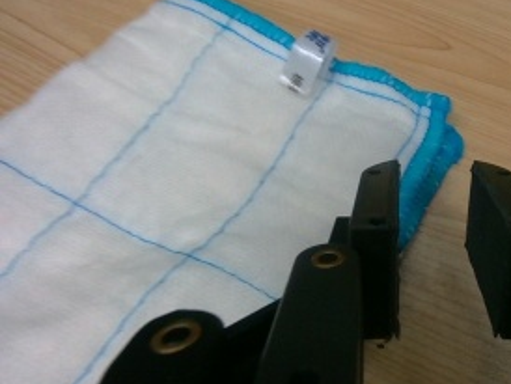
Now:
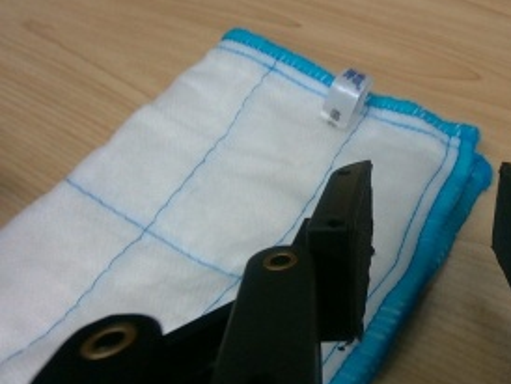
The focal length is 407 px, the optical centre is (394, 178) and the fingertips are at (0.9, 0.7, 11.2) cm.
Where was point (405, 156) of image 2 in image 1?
[373, 126]
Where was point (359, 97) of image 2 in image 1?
[322, 62]
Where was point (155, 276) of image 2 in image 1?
[88, 255]
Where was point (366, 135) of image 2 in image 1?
[331, 102]
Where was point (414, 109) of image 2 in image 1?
[383, 76]
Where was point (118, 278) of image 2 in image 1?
[42, 258]
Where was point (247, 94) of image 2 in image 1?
[197, 54]
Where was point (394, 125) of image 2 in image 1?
[361, 93]
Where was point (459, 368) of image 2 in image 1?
[430, 347]
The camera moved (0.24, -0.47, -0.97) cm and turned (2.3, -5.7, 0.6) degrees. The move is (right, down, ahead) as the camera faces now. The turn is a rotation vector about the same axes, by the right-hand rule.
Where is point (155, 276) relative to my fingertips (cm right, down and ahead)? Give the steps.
Same point in image 1: (88, 255)
Lens distortion: small
Without the rotation = (88, 255) rotated by (-2.3, 5.7, -0.6) degrees = (146, 269)
Parallax in x = 146 − 155 = -9 px, too small to triangulate
Depth ≈ 14.2 cm
Right of the camera = (x − centre x) × depth ÷ focal length = (155 − 394) × 14.2 ÷ 407 = -8.3 cm
Down from the camera = (y − centre y) × depth ÷ focal length = (276 − 178) × 14.2 ÷ 407 = 3.4 cm
From the fingertips = (right, down, depth) − fingertips = (-8.3, 3.4, 14.2) − (0.9, 0.7, 11.2) = (-9.2, 2.7, 3.0) cm
Between the fingers? no
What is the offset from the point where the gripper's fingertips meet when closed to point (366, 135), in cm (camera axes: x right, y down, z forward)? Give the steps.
Same point in image 1: (331, 102)
Lens distortion: small
Without the rotation = (331, 102) rotated by (-2.3, 5.7, -0.6) degrees = (372, 120)
Parallax in y = 120 − 135 = -15 px
Pixels from centre = 120 − 178 = -58 px
Depth = (focal length × move down − pixels from centre × move ahead) ÷ parallax = (407 × (-0.47) − (-58) × (-0.97)) ÷ (-15) = (-191.29 − 56.26) ÷ (-15) = -247.55 ÷ (-15) = 16.5 cm
Right of the camera = (x − centre x) × depth ÷ focal length = (366 − 394) × 16.5 ÷ 407 = -1.1 cm
Down from the camera = (y − centre y) × depth ÷ focal length = (135 − 178) × 16.5 ÷ 407 = -1.7 cm
From the fingertips = (right, down, depth) − fingertips = (-1.1, -1.7, 16.5) − (0.9, 0.7, 11.2) = (-2.0, -2.4, 5.3) cm
Between the fingers? no
